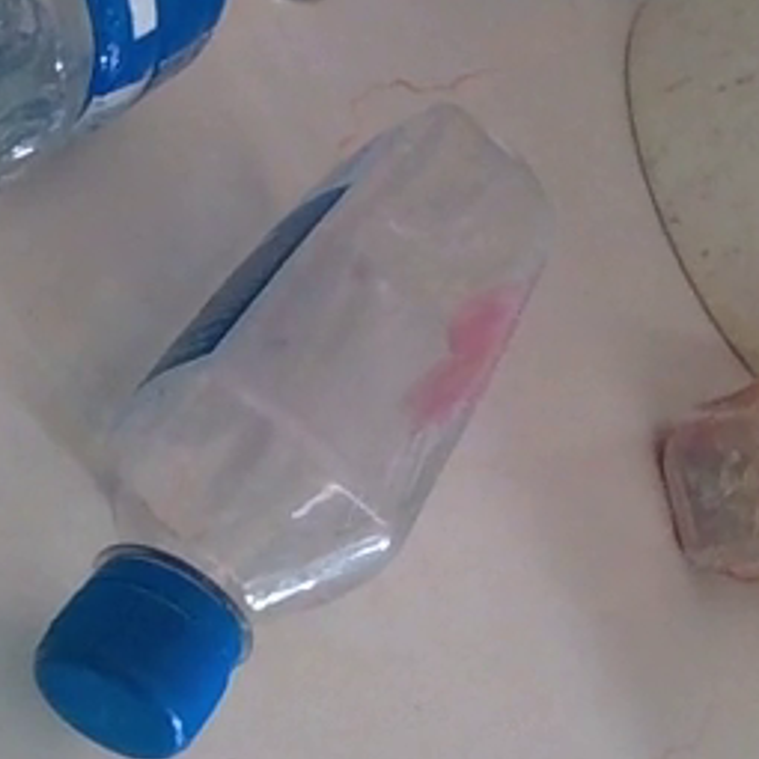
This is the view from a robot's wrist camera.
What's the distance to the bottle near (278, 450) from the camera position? about 21.1 cm
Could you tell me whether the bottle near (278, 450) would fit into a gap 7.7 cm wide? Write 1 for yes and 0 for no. 1
